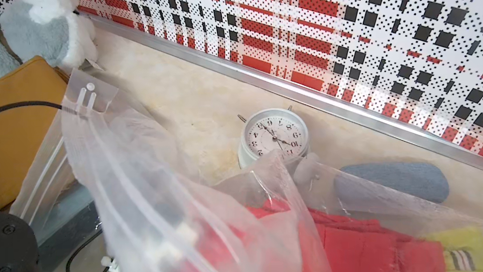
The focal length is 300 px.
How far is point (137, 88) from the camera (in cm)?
60.0
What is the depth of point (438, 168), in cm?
49.2
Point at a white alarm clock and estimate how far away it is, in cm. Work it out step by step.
Position in the image: (274, 130)
Endpoints: (240, 141), (307, 128)
Apparent size = √((307 − 240)² + (141 − 128)²) = 68 px
True size ≈ 10.5 cm
Distance from the camera = focal length × true size ÷ apparent size = 300 × 10.5 ÷ 68 = 46.3 cm
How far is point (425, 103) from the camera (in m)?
0.514
